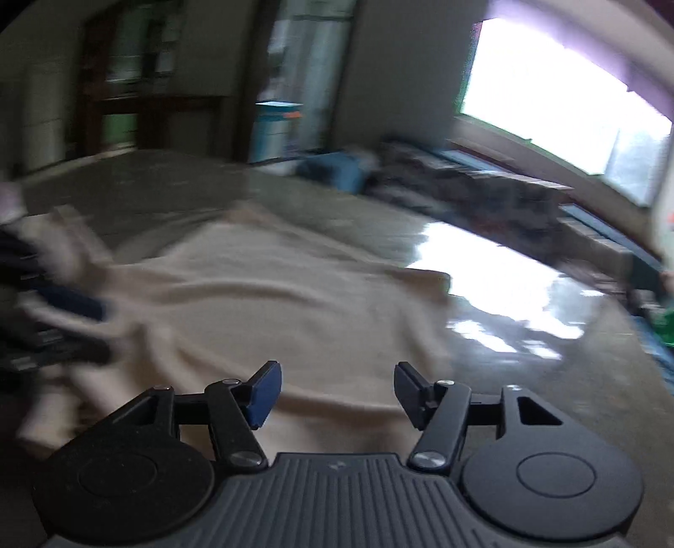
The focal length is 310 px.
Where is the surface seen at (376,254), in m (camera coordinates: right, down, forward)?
(0.046, -0.046, 0.361)

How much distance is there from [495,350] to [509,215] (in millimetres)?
1580

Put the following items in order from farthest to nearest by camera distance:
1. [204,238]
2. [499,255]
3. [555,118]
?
[555,118]
[499,255]
[204,238]

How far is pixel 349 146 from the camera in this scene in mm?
1898

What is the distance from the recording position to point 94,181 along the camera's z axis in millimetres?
410

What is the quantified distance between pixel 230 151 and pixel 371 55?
1354 millimetres

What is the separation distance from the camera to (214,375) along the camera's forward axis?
0.566 ft

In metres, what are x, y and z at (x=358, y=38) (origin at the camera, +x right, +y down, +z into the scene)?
(0.136, -1.680, 1.550)

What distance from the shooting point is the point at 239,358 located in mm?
190

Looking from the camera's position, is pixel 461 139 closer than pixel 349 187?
No

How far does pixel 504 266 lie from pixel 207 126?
262.4 cm

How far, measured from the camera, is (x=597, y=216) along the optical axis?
5.554 feet

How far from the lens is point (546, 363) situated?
25.5 cm

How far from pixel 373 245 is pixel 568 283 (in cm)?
38.9

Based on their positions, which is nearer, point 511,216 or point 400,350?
point 400,350

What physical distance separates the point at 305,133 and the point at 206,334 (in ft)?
15.432

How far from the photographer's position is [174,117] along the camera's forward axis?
7.322ft

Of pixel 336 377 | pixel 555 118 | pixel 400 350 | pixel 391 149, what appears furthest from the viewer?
pixel 555 118

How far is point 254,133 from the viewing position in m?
2.396

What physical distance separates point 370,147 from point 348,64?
623mm

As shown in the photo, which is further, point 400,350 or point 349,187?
point 349,187

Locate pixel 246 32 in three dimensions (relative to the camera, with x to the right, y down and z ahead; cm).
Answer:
(-70.8, -203.8, 172.7)

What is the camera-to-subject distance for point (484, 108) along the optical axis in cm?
208.1
